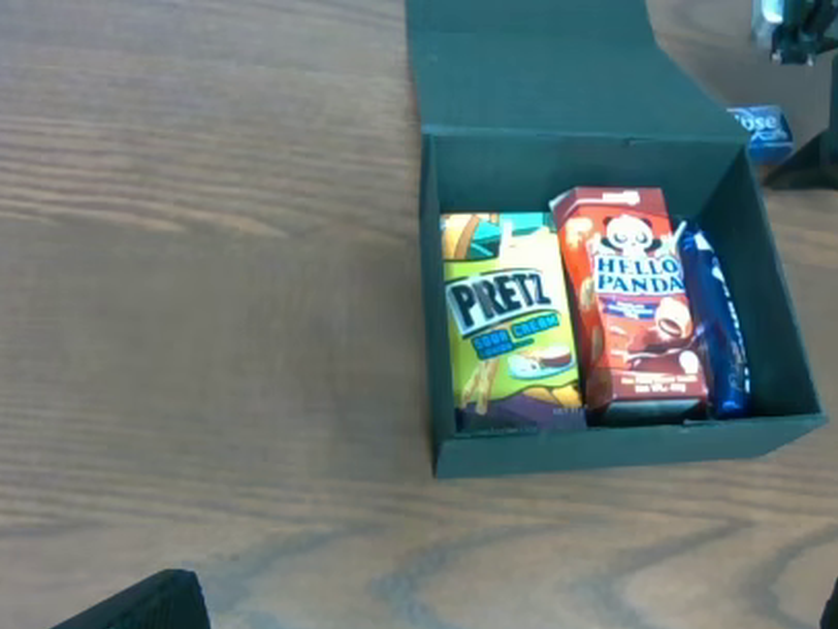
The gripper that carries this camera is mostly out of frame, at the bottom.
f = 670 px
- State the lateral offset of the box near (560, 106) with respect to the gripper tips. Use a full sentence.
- Seen from the wrist camera, the box is offset from the fingertips by 3 cm right.
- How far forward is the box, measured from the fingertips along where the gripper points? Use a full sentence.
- The fingertips would come level with the box after a forward move of 38 cm.
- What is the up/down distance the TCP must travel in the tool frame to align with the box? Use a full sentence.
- In the gripper's frame, the box sits relative to its pointing line, up or down, at 4 cm up.
